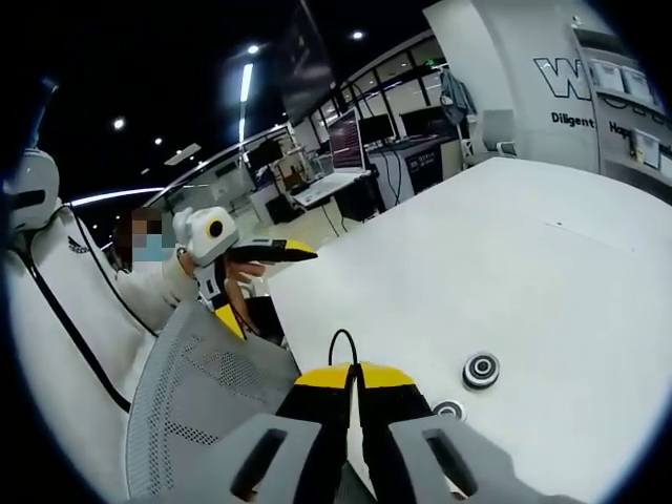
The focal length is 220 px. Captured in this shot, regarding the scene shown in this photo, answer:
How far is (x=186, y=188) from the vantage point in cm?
447.5

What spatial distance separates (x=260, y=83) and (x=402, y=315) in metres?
4.259

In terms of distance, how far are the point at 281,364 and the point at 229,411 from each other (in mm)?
137

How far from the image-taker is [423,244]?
462mm

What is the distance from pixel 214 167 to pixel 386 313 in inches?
236.73

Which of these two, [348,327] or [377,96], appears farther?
[377,96]

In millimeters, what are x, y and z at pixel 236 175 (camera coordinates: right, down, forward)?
(-2803, -2123, 4975)

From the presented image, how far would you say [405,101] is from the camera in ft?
10.303

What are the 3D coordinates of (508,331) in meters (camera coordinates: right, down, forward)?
(0.213, 0.096, 0.222)

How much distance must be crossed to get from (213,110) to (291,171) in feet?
6.783

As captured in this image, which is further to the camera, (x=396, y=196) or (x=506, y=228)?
(x=396, y=196)

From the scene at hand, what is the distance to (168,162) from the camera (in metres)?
3.351

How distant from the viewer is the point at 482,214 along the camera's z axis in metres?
0.472

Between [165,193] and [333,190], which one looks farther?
[165,193]

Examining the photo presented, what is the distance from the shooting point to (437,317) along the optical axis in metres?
0.295

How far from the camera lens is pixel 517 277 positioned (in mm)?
282

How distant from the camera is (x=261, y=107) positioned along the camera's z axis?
3.738 m

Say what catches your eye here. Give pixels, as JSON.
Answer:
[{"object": "ring", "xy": [333, 344]}]
